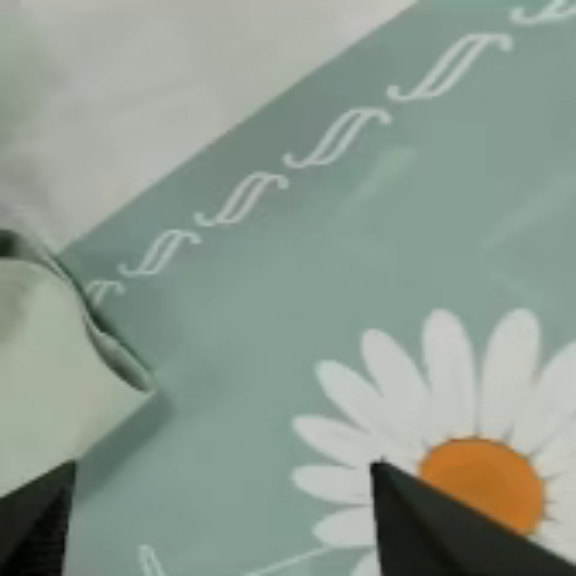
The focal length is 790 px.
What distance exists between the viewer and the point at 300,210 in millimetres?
260

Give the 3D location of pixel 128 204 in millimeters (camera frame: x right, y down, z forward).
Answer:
(-57, -30, 277)

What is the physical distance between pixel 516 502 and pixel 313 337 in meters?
0.087

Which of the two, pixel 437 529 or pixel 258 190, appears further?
pixel 258 190

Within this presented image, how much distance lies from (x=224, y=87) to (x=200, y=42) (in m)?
0.015

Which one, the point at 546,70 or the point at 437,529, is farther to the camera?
the point at 546,70

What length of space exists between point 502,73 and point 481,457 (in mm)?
122

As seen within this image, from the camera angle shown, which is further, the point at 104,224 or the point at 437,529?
the point at 104,224

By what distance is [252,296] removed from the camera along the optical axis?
27.5 centimetres

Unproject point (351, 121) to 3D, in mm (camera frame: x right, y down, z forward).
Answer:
(19, -51, 247)

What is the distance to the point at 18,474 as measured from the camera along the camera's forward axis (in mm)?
333

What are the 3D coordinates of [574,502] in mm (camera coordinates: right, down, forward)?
(93, 70, 263)

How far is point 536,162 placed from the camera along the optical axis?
237 millimetres

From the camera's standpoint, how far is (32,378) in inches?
12.39

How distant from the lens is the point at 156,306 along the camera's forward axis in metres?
0.287

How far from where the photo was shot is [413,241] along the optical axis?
25.3cm

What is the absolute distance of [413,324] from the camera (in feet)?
0.856

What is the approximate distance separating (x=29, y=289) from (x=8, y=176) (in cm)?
4.4

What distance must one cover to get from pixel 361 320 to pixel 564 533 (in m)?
0.097

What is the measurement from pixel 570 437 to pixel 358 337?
74mm

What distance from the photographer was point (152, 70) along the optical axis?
0.258 metres
